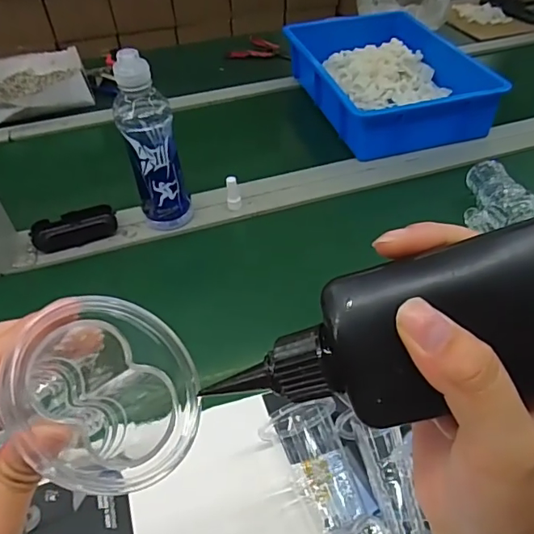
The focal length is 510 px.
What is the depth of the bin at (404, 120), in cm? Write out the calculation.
Endpoints: (298, 83), (511, 83)
True size ≈ 40.0 cm
Size in pixels = 511 − 298 = 213 px
Distance = focal length × true size / size in pixels = 510 × 40.0 / 213 = 95.8 cm
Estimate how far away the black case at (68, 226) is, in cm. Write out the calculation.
Endpoints: (30, 239), (116, 218)
True size ≈ 12.4 cm
Size in pixels = √((116 − 30)² + (239 − 218)²) = 89 px
Distance = focal length × true size / size in pixels = 510 × 12.4 / 89 = 71.1 cm
